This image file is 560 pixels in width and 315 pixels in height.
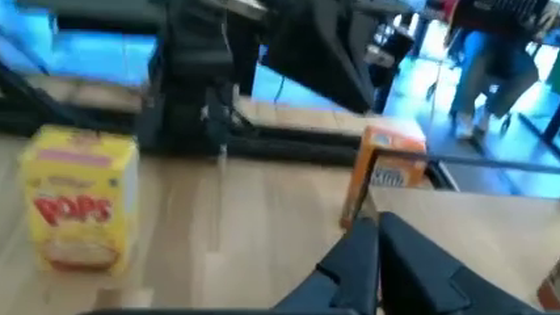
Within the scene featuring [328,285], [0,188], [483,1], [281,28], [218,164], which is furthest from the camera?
[483,1]

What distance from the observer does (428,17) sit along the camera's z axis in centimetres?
220.8

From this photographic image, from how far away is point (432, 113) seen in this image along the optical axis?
297.2cm

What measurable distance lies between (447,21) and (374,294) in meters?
2.362

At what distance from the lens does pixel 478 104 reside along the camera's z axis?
2888 millimetres

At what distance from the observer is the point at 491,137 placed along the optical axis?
112.82 inches

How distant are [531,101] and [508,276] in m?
3.731

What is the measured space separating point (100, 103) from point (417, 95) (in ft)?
9.598

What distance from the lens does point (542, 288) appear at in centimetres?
25.0

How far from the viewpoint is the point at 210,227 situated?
0.482 m

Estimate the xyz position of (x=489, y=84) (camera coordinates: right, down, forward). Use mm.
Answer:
(1420, -494, 2699)

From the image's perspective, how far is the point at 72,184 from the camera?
0.357m

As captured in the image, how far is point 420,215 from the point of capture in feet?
1.027

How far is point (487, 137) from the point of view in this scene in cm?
286.1

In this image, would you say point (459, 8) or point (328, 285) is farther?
point (459, 8)

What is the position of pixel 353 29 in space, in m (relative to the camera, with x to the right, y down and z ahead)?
(0.048, -0.084, 0.273)

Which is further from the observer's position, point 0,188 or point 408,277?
point 0,188

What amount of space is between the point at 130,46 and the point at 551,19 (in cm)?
227.7

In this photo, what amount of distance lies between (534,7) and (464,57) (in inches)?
27.03

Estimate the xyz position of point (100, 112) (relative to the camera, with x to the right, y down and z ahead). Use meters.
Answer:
(-0.240, -0.061, 0.612)

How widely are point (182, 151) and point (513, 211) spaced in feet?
1.340

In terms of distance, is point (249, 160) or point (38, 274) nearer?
point (38, 274)

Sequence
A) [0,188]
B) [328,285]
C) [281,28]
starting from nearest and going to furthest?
[328,285] → [281,28] → [0,188]
